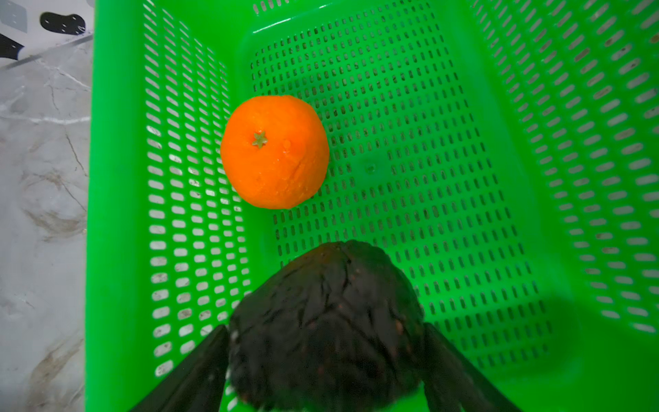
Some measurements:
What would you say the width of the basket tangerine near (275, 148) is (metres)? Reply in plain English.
Roughly 0.07 metres.

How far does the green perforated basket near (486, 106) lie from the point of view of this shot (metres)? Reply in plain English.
0.17 metres, roughly.

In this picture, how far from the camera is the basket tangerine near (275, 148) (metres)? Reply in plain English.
Roughly 0.14 metres from the viewpoint.

